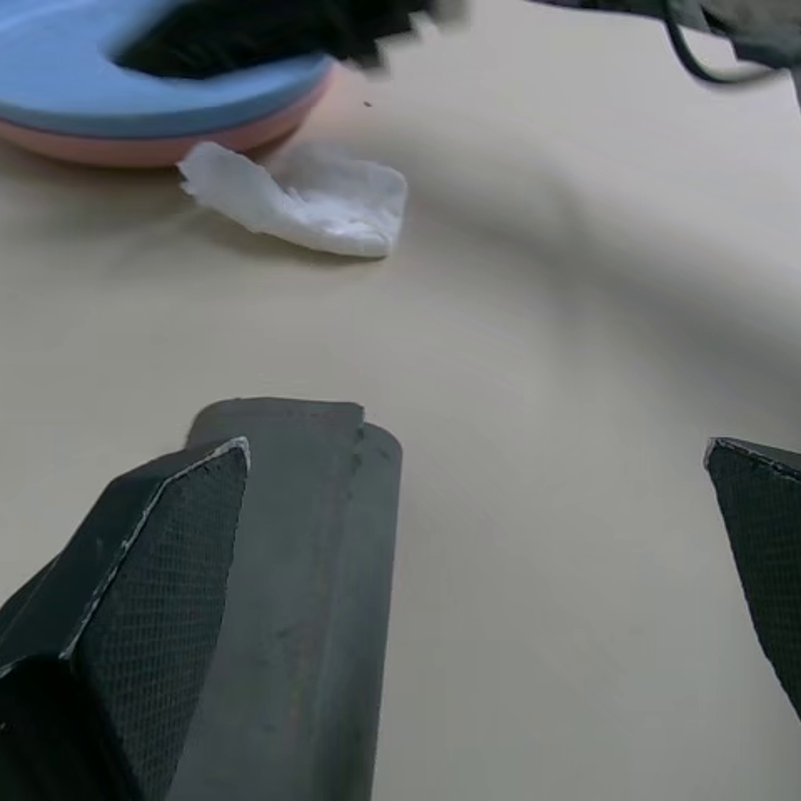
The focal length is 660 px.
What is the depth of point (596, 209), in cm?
32.6
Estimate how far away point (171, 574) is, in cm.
7.2
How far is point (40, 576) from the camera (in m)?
0.07
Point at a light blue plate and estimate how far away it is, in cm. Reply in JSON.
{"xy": [29, 62], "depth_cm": 34.9}
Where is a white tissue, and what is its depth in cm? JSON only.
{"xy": [329, 201], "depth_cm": 28.9}
